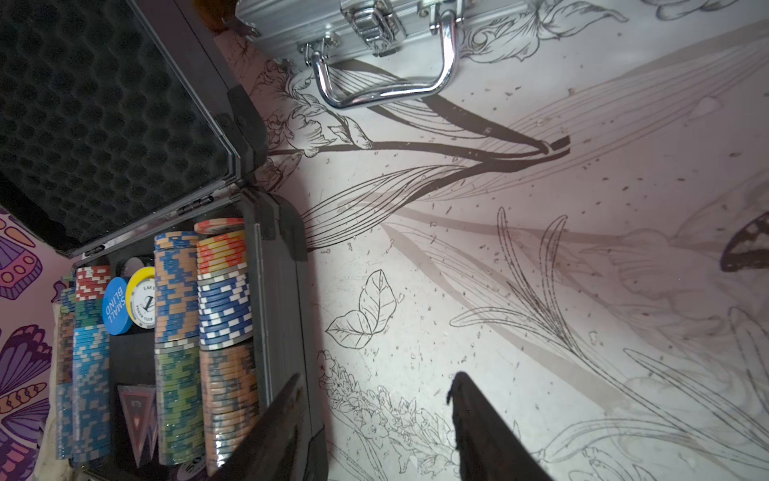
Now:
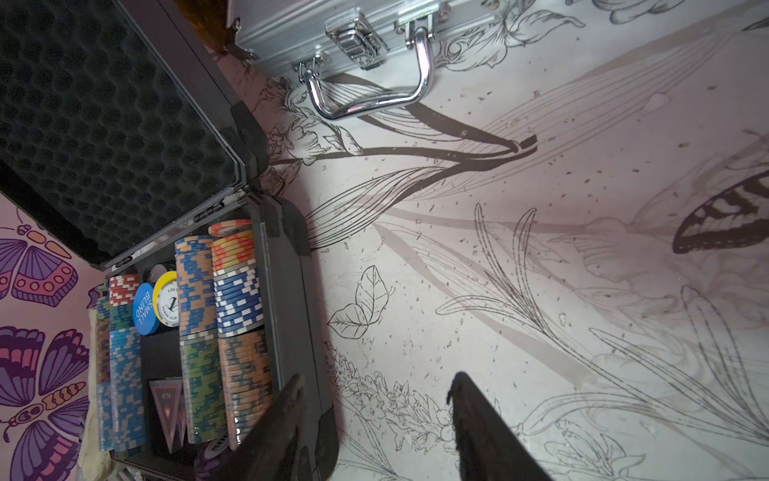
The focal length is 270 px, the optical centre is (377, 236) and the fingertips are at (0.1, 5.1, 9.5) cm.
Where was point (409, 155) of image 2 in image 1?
[425, 151]
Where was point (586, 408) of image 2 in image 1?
[617, 435]
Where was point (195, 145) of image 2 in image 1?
[183, 129]
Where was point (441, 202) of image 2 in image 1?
[460, 204]
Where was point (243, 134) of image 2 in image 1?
[240, 123]
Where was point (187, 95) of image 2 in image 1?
[179, 73]
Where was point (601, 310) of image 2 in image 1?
[637, 330]
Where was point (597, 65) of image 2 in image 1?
[641, 64]
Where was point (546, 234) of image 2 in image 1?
[578, 244]
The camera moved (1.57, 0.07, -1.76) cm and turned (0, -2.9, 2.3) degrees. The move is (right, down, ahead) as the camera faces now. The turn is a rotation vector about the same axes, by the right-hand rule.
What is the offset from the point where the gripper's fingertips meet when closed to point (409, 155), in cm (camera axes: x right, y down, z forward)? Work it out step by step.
Same point in image 1: (425, 151)
Lens distortion: small
Without the rotation = (425, 151) rotated by (0, 2.9, -2.3) degrees = (436, 148)
Shift in x = 436 - 409 = 27 px
Pixels from centre = 436 - 377 = 59 px
Depth = (focal length * move right - pixels from centre * move ahead) / shift = (270 * 1.57 - 59 * (-1.76)) / 27 = (423.9 - (-103.84)) / 27 = 527.74 / 27 = 19.5 cm
Right of the camera ~ 2.3 cm
Down from the camera ~ -5.5 cm
Offset = (right, down, depth) - fingertips = (2.3, -5.5, 19.5) - (0.1, 5.1, 9.5) = (2.2, -10.6, 10.0) cm
Would the fingertips close on that exact spot? no
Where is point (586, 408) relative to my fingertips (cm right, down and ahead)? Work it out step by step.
Same point in image 1: (617, 435)
Lens distortion: small
Without the rotation = (617, 435) rotated by (0, 2.9, -2.3) degrees = (651, 434)
Shift in x = 651 - 586 = 65 px
Pixels from centre = 651 - 377 = 274 px
Depth = (focal length * move right - pixels from centre * move ahead) / shift = (270 * 1.57 - 274 * (-1.76)) / 65 = (423.9 - (-482.24)) / 65 = 906.14 / 65 = 13.9 cm
Right of the camera ~ 10.8 cm
Down from the camera ~ 8.3 cm
Offset = (right, down, depth) - fingertips = (10.8, 8.3, 13.9) - (0.1, 5.1, 9.5) = (10.7, 3.2, 4.4) cm
Would the fingertips close on that exact spot? no
